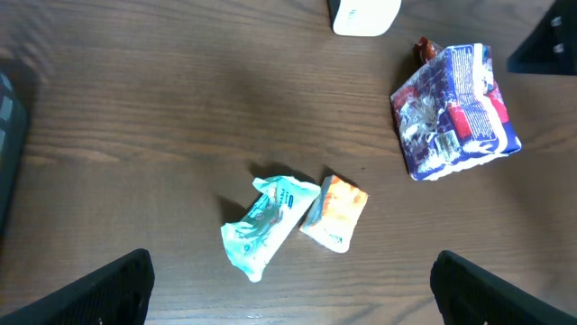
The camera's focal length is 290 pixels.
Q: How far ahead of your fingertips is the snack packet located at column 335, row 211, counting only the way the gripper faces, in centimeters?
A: ~19.6 cm.
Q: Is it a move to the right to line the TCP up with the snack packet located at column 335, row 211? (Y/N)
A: Y.
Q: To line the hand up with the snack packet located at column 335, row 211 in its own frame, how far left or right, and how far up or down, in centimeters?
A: 4.9 cm right, then 11.8 cm down.
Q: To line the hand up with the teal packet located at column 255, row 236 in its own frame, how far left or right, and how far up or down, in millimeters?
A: 36 mm left, then 124 mm down.
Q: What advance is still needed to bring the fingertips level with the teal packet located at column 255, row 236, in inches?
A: ~6.4 in.
